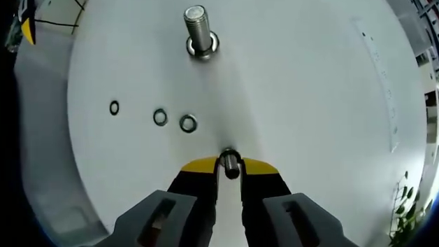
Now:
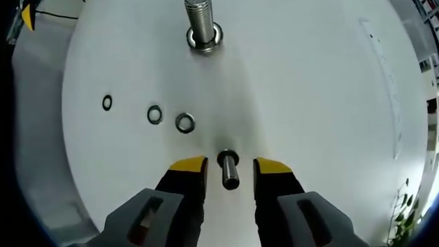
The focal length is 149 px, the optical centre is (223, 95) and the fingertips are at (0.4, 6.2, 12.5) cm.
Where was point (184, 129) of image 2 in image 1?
[187, 129]
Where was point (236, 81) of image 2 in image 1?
[233, 84]
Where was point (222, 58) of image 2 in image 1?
[219, 63]
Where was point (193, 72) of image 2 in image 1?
[193, 77]
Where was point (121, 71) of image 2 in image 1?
[125, 78]
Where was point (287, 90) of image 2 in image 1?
[281, 91]
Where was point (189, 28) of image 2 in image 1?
[188, 37]
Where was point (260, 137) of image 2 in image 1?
[256, 136]
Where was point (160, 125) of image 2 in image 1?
[165, 127]
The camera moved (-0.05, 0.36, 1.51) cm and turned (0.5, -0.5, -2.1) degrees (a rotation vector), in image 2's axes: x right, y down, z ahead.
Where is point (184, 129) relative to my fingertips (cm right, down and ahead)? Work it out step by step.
Same point in image 1: (187, 129)
Lens distortion: small
Without the rotation = (187, 129) rotated by (-0.5, 0.5, 2.1) degrees = (187, 129)
Shift in x = 187 − 184 = 3 px, too small to triangulate
Estimated depth ≈ 13.3 cm
Right of the camera ≈ -3.7 cm
Down from the camera ≈ 3.2 cm
Offset = (right, down, depth) − fingertips = (-3.7, 3.2, 13.3) − (0.4, 6.2, 12.5) = (-4.1, -3.0, 0.8) cm
Between the fingers? no
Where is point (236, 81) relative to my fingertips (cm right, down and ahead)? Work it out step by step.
Same point in image 1: (233, 84)
Lens distortion: small
Without the rotation = (233, 84) rotated by (-0.5, 0.5, 2.1) degrees = (235, 86)
Shift in y = 86 − 81 = 5 px, too small to triangulate
Estimated depth ≈ 14.2 cm
Right of the camera = (x − centre x) × depth / focal length = (236 − 223) × 14.2 / 149 = 1.2 cm
Down from the camera = (y − centre y) × depth / focal length = (81 − 95) × 14.2 / 149 = -1.3 cm
Offset = (right, down, depth) − fingertips = (1.2, -1.3, 14.2) − (0.4, 6.2, 12.5) = (0.8, -7.5, 1.7) cm
Between the fingers? no
